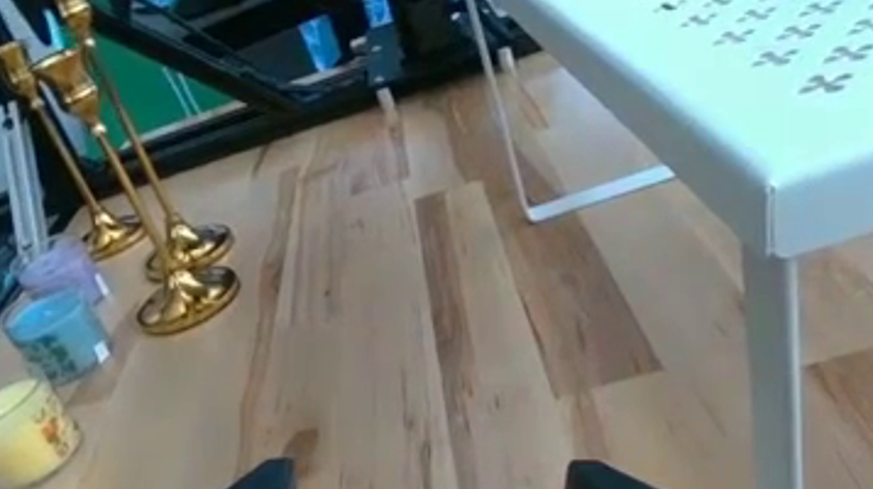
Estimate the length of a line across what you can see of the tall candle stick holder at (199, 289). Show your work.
Real size ≈ 16.4 cm
Opposite edges: (63, 52), (199, 323)
Apparent size = √((199 - 63)² + (323 - 52)²) = 303 px
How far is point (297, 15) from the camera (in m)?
1.082
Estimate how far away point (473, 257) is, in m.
0.431
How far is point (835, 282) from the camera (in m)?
0.319
